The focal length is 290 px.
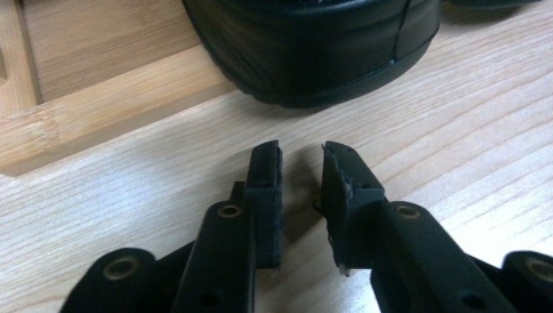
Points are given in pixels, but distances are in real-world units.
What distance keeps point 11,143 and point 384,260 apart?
0.442ft

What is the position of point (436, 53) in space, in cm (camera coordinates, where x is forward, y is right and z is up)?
(12.9, 7.2, 4.6)

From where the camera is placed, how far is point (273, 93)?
91 millimetres

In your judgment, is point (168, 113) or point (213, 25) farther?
point (168, 113)

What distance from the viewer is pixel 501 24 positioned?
13.4 cm

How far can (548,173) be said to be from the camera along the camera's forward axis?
4.44 inches

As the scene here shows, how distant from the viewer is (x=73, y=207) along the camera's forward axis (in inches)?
4.31

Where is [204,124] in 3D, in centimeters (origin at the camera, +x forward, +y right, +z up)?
(12.0, -3.0, 1.3)

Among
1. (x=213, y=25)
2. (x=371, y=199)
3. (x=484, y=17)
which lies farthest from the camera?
(x=484, y=17)

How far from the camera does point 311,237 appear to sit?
10.6 centimetres

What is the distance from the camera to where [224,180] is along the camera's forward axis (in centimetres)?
11.2

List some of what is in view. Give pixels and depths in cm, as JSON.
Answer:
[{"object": "black shoes", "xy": [312, 43], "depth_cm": 7.4}]

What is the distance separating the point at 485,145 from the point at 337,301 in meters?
0.09

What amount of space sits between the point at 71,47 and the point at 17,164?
5.5 cm

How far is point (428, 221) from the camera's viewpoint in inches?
2.55

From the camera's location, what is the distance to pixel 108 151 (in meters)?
0.12

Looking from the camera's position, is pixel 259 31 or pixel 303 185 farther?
pixel 303 185

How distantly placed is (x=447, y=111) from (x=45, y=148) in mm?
160
